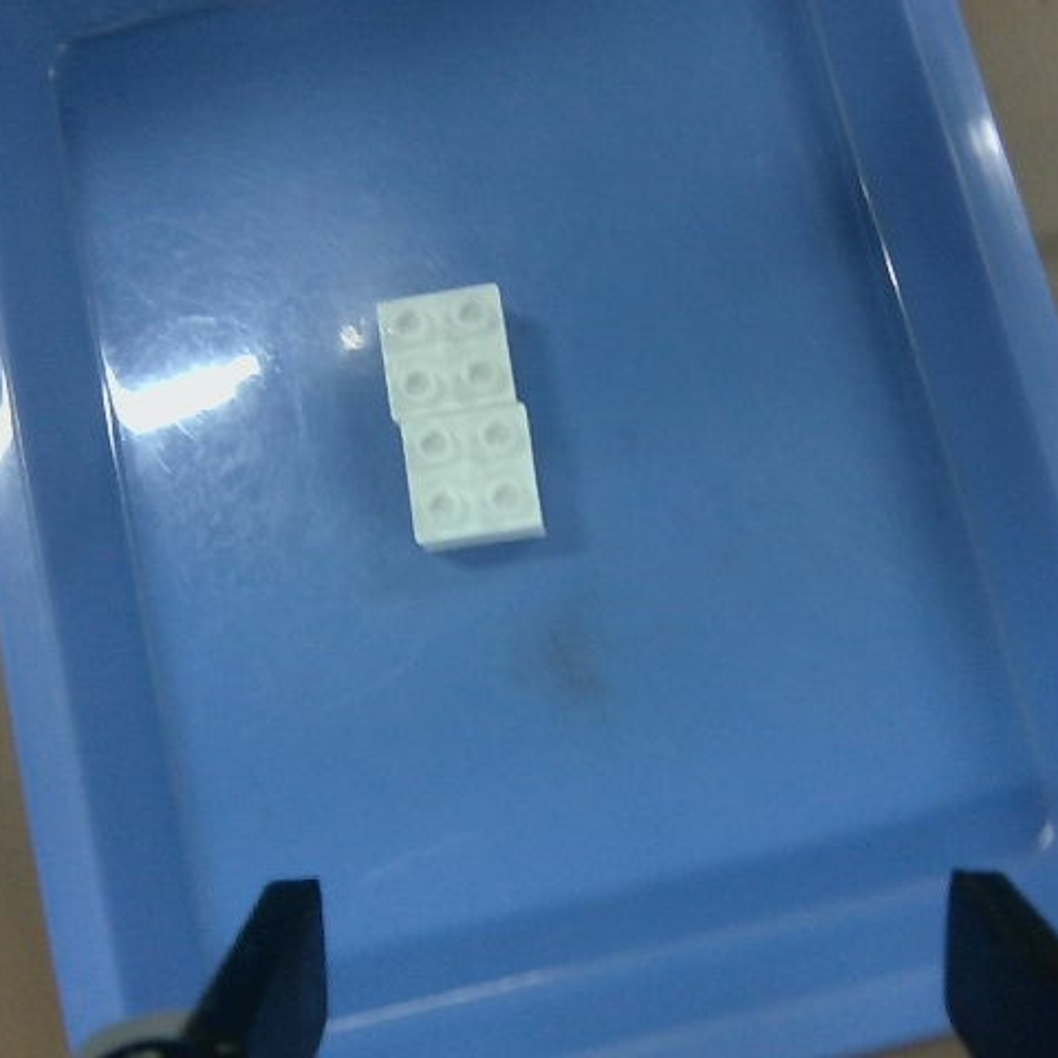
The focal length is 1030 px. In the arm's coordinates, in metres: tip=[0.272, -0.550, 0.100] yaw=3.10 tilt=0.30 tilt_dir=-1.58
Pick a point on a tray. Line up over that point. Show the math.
Tray: pixel (629, 783)
Where the gripper would land: (607, 833)
Gap right in the picture ≈ 0.005 m
Gap up in the picture ≈ 0.012 m
Picture right, in the arm's axes = (cos(yaw), sin(yaw)) = (cos(3.10), sin(3.10)) = (-0.999, 0.042)
Picture up, in the arm's axes = (-sin(yaw), cos(yaw)) = (-0.042, -0.999)
Move = gap right · picture right + gap up · picture up = 0.005 · (-0.999, 0.042) + 0.012 · (-0.042, -0.999) = (-0.005, -0.012) m
Target = tip + move = (0.272, -0.550) + (-0.005, -0.012) = (0.267, -0.562) m
Distance to move = √((-0.005)² + (-0.012)²) = 0.013 m
Already lined up (within 0.02 m)? 0.013 < 0.02, so yes
